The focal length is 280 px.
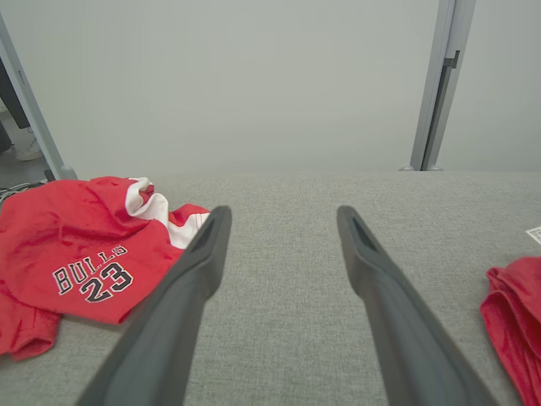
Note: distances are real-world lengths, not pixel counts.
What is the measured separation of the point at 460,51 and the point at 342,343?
62.9 cm

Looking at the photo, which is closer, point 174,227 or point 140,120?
point 174,227

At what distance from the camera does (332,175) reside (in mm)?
393

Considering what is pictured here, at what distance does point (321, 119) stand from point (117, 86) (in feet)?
1.64

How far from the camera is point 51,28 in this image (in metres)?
0.63

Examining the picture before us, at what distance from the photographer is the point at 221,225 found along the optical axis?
9.2cm

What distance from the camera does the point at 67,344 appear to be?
0.665 ft

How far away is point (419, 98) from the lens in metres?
0.58

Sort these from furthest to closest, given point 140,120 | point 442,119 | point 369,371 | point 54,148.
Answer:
point 54,148, point 140,120, point 442,119, point 369,371

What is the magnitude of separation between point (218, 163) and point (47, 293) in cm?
55.4

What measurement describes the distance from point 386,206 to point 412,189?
0.205 ft

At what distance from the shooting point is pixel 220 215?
0.10 meters

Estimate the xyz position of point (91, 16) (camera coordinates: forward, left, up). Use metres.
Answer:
(0.600, 0.391, 0.407)

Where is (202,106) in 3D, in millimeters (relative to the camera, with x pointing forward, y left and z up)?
(672, 162, 234)

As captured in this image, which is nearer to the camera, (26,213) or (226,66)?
(26,213)

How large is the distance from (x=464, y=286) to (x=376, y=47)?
520 millimetres

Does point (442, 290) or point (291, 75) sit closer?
point (442, 290)

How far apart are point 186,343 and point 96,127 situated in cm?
84.6

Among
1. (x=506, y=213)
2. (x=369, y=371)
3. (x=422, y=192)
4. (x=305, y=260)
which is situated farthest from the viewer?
(x=422, y=192)

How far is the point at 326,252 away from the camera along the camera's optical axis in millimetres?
248

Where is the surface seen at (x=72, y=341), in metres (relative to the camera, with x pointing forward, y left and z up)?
(0.203, 0.140, -0.099)

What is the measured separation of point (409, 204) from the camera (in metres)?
0.30

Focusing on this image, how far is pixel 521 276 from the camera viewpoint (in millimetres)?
158
